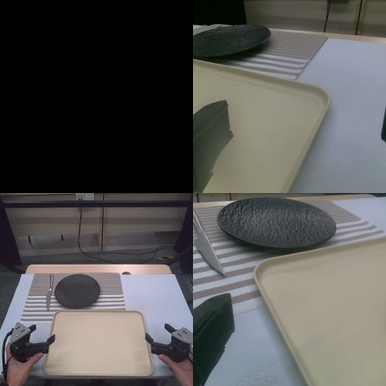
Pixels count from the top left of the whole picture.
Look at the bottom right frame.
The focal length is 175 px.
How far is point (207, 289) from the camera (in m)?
0.203
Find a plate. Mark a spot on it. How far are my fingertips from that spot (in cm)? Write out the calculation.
Where the fingertips would meet: pixel (308, 301), depth ≈ 11.4 cm
Plate: pixel (276, 220), depth ≈ 33.7 cm
Ahead = object depth − fingertip depth = 33.7 − 11.4 = 22.3 cm
Right of the fingertips ≈ -4.2 cm
Down from the fingertips ≈ -14.1 cm
Distance = √(ahead² + right² + down²) = √(22.3² + (-4.2)² + (-14.1)²) = 26.7 cm
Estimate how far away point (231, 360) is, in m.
0.151
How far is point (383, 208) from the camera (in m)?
0.488
